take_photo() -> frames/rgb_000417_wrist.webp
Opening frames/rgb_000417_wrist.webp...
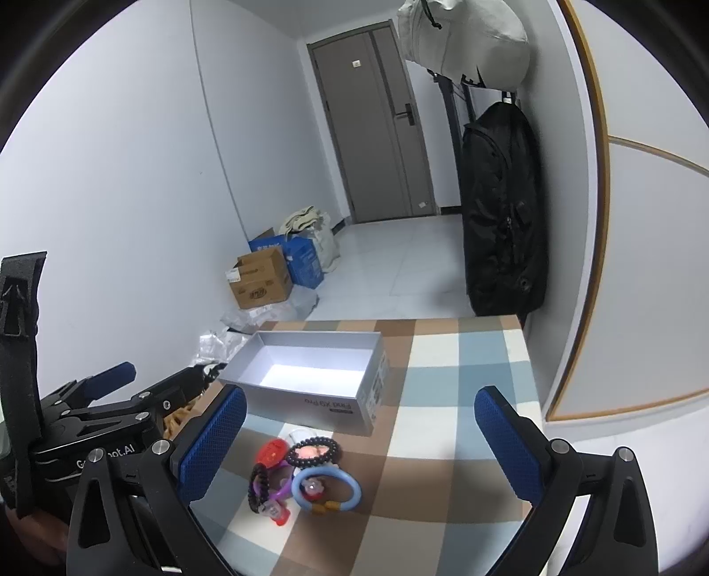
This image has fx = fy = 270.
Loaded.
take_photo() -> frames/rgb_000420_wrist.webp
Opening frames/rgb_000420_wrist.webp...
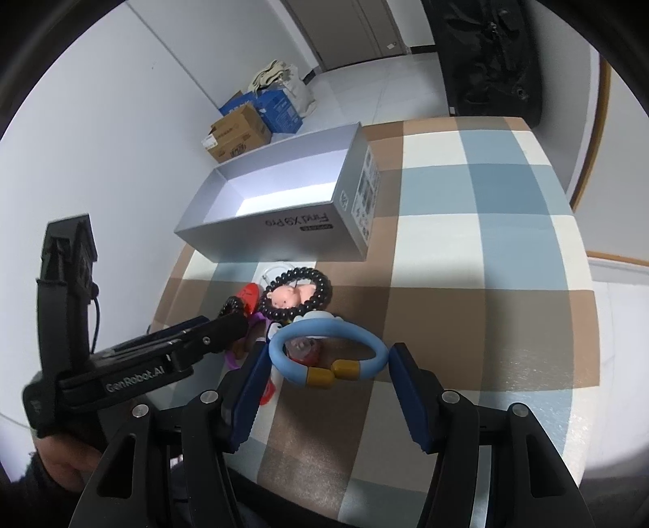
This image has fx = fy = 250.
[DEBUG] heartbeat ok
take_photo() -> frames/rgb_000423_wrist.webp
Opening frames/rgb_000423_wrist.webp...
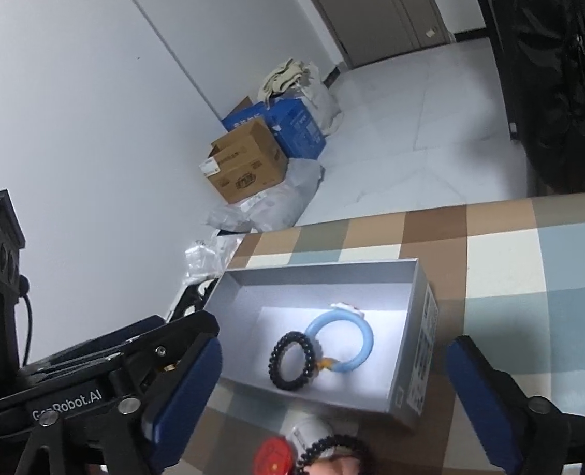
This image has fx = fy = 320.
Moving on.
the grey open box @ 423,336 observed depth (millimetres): 179
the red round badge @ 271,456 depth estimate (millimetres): 195
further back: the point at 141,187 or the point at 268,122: point at 268,122
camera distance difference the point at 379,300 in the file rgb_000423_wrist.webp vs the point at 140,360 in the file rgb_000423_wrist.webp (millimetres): 117
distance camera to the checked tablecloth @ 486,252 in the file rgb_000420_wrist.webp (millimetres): 146
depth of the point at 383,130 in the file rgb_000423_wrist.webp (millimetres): 1329
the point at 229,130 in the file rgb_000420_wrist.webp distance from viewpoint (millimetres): 902
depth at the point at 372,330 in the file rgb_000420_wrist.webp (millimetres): 157
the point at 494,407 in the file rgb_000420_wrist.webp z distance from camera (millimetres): 104
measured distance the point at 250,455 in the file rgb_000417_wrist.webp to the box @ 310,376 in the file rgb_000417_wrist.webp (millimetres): 134
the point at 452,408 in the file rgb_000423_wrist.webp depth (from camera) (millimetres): 162
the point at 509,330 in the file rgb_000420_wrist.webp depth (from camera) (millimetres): 119
